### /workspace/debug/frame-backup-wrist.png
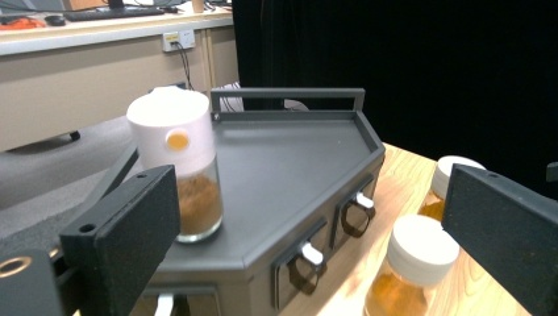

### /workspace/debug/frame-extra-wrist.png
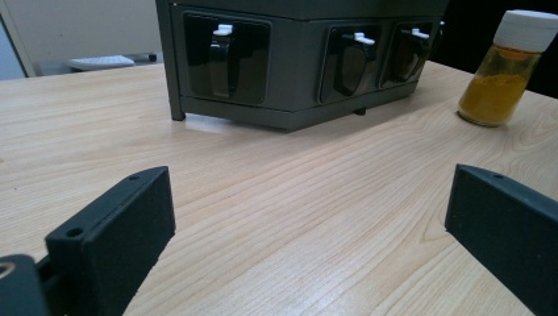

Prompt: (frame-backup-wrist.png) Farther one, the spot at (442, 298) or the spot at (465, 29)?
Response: the spot at (465, 29)

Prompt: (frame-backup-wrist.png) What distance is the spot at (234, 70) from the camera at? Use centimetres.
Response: about 185.1 cm

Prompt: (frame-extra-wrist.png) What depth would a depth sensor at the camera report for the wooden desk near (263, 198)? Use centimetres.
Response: about 24.3 cm

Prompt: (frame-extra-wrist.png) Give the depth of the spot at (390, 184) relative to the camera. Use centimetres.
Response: about 27.2 cm

